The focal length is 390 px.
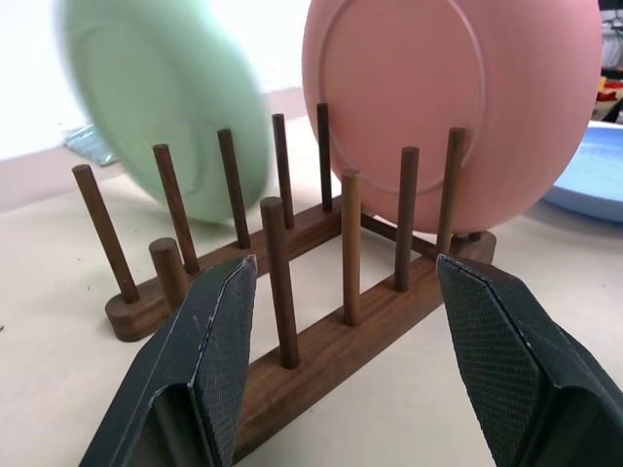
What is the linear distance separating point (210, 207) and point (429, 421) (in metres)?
0.19

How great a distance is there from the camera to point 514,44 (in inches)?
6.28

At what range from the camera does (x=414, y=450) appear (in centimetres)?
14.5

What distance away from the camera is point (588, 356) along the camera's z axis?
0.06m

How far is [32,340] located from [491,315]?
233mm

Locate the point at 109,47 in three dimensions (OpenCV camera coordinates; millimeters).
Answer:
(-121, -113, 227)

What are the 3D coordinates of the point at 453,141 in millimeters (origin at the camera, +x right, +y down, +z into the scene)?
(68, -46, 186)

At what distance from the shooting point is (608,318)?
19.7 centimetres

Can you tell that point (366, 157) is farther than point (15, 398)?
Yes

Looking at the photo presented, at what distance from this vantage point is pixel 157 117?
24.4 centimetres

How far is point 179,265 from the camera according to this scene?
0.12 metres

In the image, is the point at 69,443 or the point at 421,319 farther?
the point at 421,319

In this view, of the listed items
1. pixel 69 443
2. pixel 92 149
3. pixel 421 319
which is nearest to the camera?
pixel 69 443

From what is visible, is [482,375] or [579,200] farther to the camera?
[579,200]

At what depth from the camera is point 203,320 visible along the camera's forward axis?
0.228ft

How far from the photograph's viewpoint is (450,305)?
99mm

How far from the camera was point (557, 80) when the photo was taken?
0.525 feet

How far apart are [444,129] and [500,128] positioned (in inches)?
1.16

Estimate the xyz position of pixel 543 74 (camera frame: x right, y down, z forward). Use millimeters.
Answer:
(97, -68, 160)

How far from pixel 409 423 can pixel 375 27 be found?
19.9 cm

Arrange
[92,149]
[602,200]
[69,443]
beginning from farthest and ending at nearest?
[92,149], [602,200], [69,443]

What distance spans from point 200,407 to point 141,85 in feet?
0.75

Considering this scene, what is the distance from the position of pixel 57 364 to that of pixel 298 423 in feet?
0.42
